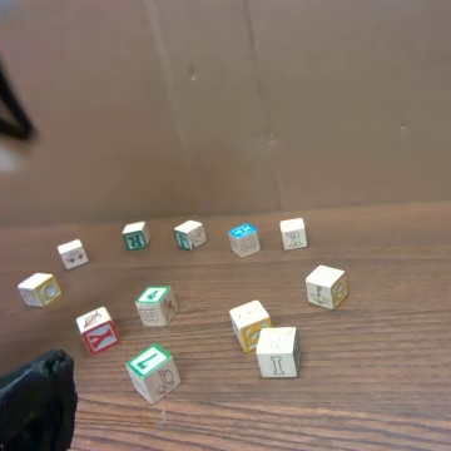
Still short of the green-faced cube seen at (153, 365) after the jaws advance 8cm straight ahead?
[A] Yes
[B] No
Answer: [A]
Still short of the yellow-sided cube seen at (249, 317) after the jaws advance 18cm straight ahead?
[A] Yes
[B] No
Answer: [A]
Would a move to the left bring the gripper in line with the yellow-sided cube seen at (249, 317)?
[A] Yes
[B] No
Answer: [A]
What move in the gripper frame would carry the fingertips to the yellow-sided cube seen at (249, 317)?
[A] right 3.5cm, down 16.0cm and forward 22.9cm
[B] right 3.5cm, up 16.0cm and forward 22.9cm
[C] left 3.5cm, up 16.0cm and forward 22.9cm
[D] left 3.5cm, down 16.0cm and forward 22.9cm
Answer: [D]
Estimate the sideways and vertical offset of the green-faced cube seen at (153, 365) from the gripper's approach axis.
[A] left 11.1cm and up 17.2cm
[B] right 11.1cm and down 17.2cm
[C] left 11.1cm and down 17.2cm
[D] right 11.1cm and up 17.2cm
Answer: [C]
